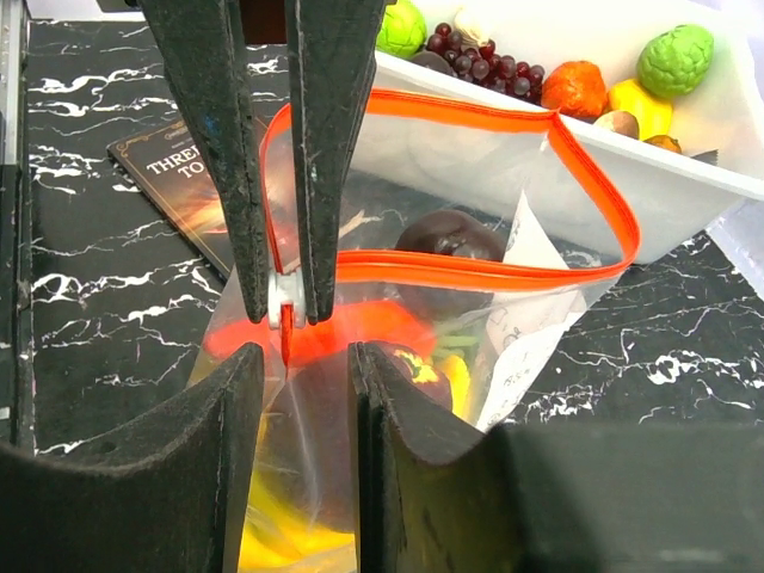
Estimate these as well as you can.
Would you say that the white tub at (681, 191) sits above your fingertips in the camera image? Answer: yes
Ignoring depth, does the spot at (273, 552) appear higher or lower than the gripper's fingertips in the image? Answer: lower
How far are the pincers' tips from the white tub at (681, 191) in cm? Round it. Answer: 43
